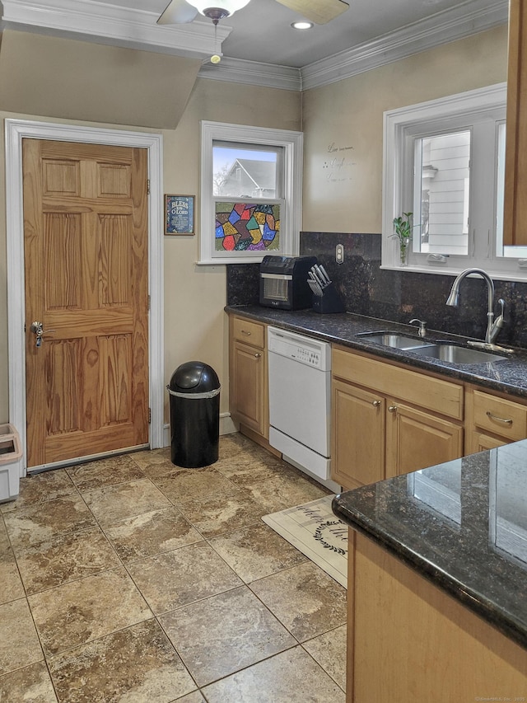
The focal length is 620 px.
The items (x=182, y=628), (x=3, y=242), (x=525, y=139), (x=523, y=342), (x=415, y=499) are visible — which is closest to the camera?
(x=525, y=139)

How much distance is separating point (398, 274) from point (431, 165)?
66 centimetres

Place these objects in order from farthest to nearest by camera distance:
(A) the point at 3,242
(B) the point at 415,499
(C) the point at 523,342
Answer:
(A) the point at 3,242 → (C) the point at 523,342 → (B) the point at 415,499

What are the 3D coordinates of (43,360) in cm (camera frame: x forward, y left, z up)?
(389, 139, -6)

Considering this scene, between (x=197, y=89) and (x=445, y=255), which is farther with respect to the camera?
(x=197, y=89)

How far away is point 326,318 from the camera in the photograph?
399cm

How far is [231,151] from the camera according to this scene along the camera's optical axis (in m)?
4.43

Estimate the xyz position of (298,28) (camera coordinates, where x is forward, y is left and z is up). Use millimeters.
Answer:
(3525, -200, 1843)

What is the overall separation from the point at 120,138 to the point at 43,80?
1.98 feet

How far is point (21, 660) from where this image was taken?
2.21m

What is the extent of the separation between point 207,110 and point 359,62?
105 cm

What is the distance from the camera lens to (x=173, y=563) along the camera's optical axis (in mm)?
2873

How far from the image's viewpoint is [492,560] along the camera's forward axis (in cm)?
107

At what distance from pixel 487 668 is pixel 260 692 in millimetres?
1296

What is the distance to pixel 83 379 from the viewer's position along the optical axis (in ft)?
13.3

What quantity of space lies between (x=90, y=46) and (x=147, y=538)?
261cm

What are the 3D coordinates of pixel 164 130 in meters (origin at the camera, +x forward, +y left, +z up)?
(4.06, 0.65, 1.45)

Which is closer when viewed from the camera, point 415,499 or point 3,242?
point 415,499

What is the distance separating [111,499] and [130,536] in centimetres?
49

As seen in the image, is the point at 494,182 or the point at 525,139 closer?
the point at 525,139

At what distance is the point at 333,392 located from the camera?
345 centimetres

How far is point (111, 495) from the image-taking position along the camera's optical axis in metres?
3.60

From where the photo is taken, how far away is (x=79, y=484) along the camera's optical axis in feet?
12.4
